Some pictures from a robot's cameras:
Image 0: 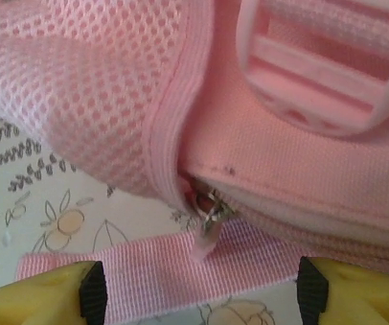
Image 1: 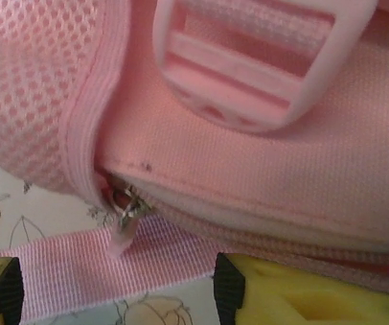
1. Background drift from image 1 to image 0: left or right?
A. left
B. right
B
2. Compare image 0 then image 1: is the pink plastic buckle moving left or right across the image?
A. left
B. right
A
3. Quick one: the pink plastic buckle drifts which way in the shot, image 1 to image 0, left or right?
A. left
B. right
B
